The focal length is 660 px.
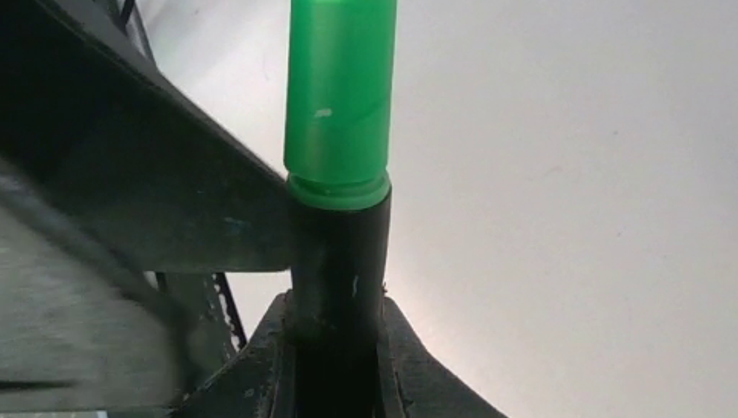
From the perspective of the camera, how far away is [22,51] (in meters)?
0.128

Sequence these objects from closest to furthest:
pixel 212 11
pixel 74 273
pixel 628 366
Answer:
pixel 74 273
pixel 628 366
pixel 212 11

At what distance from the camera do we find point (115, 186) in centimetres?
13.2

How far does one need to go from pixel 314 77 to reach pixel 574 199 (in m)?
0.241

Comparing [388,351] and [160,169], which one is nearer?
[388,351]

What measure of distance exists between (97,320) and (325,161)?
0.119 feet

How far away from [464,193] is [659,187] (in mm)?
91

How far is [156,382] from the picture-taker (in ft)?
0.262

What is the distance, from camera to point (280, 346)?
106 millimetres

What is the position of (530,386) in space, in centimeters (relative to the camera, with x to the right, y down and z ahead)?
(7.2, 8.0, 29.6)

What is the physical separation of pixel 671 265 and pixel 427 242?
0.115 metres

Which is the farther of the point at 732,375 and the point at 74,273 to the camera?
the point at 732,375

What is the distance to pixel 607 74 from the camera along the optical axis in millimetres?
314

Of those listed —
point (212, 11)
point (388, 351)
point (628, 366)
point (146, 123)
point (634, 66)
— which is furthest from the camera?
point (212, 11)

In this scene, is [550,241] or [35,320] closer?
[35,320]

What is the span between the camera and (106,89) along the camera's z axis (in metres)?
0.128

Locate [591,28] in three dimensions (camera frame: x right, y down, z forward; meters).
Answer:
(0.107, -0.087, 0.324)

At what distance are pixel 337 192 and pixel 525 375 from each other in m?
0.232

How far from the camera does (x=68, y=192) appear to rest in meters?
0.134

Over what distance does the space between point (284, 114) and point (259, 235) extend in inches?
11.61

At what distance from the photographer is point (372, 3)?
0.087m

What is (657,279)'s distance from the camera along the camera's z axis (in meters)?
0.281

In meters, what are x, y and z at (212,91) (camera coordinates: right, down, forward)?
(-0.109, -0.081, 0.457)
